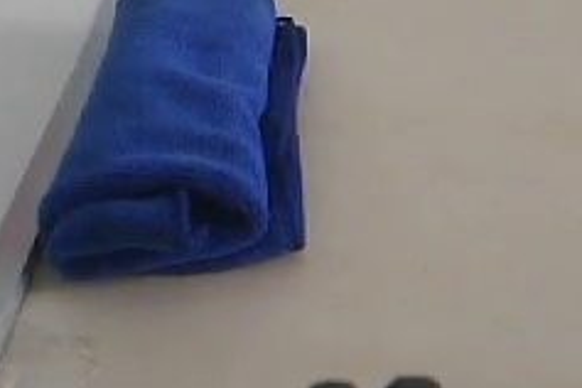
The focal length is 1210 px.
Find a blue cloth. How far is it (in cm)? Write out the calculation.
Location: (173, 121)
Endpoints: (80, 123), (299, 126)
Size in the image = √((299 - 80)² + (126 - 123)²) = 219 px
Real size ≈ 7.8 cm
Distance from the camera = focal length · real size / size in the image = 1210 · 7.8 / 219 = 43.1 cm
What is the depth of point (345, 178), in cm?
44.2
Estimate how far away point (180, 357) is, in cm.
36.8
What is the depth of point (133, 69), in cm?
42.6
